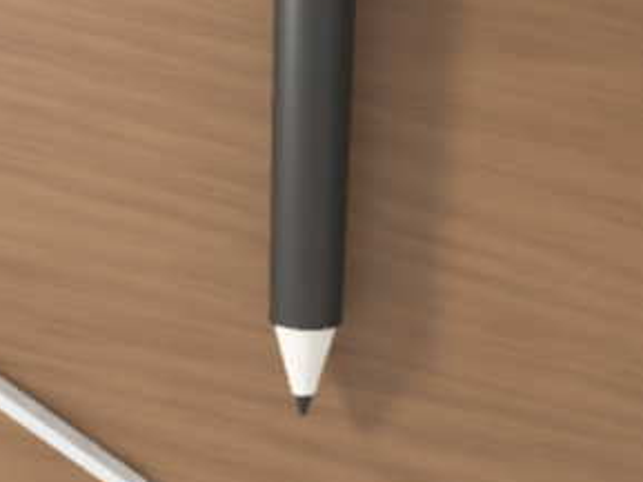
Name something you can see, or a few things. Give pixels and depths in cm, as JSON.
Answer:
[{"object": "marker", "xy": [312, 69], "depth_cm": 21.3}]

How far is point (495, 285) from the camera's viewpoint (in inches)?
9.17

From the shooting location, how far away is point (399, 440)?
245 millimetres

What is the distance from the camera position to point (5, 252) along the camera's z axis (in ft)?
0.832

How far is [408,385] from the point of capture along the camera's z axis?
0.242 meters
